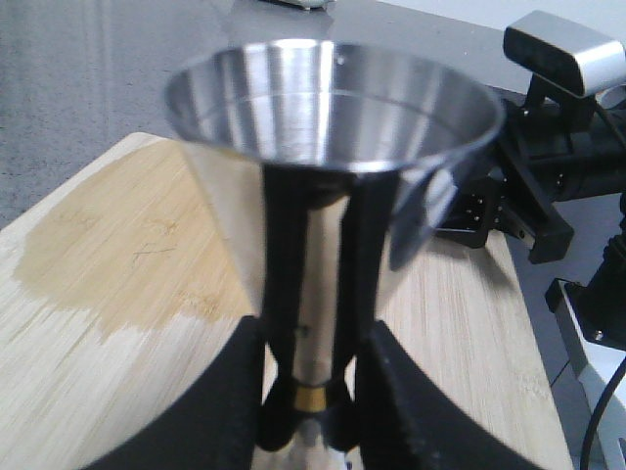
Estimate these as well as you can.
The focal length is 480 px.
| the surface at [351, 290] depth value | 0.08 meters |
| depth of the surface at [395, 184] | 0.06 meters |
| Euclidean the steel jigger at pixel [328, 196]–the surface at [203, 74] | 0.05 meters |
